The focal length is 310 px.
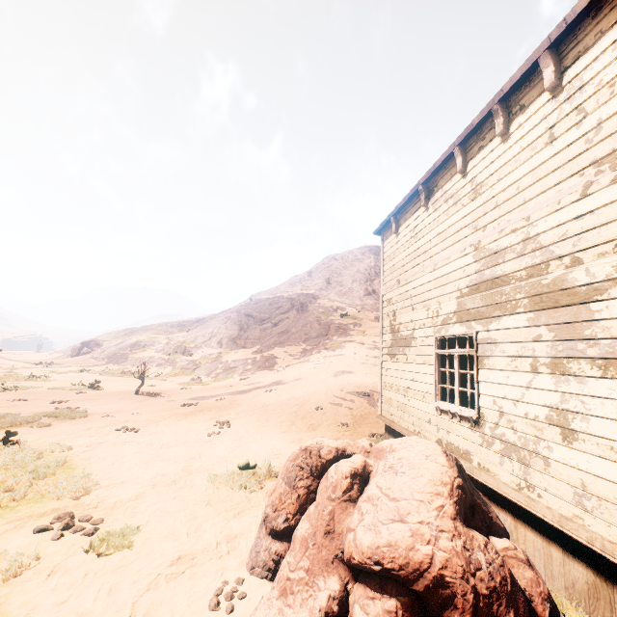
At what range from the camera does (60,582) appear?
12.0ft

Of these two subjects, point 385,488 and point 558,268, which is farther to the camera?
point 558,268

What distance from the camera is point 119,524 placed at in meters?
4.93

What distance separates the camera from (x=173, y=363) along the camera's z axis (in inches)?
1209

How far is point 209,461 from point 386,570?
20.1 ft

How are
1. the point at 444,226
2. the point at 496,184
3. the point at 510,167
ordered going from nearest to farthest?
the point at 510,167, the point at 496,184, the point at 444,226

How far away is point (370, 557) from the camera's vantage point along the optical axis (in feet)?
9.75

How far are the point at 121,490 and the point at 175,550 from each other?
2.50 meters

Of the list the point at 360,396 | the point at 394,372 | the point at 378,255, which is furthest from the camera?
the point at 378,255

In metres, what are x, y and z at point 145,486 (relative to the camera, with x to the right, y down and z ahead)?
(-3.33, 3.63, 6.29)

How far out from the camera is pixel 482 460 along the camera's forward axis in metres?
5.17

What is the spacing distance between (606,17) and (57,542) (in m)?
9.82

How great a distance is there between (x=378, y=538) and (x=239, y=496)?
3.88m

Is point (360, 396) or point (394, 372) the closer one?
point (394, 372)

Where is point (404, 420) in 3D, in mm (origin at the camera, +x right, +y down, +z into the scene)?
(2507, 2935, 8062)

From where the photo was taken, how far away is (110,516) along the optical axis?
16.9 ft

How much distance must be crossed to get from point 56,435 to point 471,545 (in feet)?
36.5

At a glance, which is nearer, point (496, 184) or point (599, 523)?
point (599, 523)

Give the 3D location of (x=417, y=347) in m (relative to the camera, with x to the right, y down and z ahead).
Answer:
(2.71, 0.97, 7.63)

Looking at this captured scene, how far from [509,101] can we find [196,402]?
15.5 m

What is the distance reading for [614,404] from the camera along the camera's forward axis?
129 inches

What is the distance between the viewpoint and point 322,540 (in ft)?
11.3

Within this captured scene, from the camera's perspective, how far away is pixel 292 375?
19.8 metres
